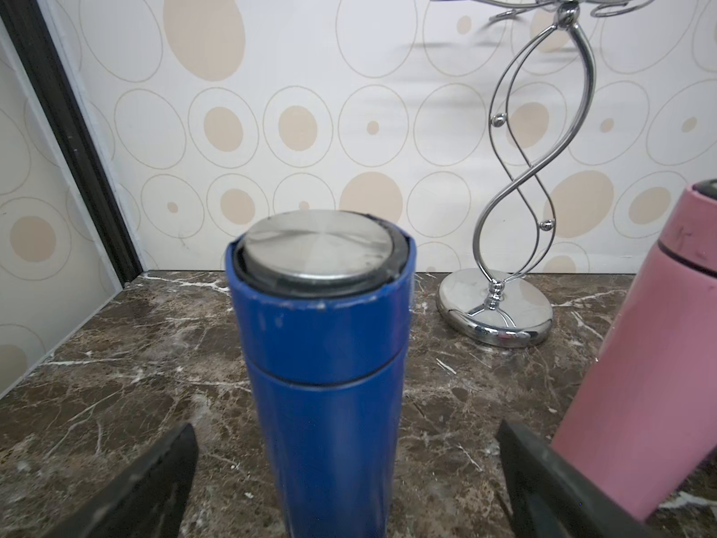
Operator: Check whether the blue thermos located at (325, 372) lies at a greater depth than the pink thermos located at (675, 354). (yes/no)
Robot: No.
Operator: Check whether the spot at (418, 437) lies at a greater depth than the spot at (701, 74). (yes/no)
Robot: No.
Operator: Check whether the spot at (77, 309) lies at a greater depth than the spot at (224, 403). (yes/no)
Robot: Yes.
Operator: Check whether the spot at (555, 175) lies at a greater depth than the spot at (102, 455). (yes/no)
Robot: Yes.
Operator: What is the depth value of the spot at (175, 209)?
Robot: The distance between the lens and the spot at (175, 209) is 49.5 centimeters.
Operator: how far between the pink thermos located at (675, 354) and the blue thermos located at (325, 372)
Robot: The 3D distance between the pink thermos located at (675, 354) and the blue thermos located at (325, 372) comes to 18.6 centimeters.
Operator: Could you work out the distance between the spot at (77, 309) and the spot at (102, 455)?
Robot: Measured point to point, the spot at (77, 309) and the spot at (102, 455) are 30.0 centimeters apart.
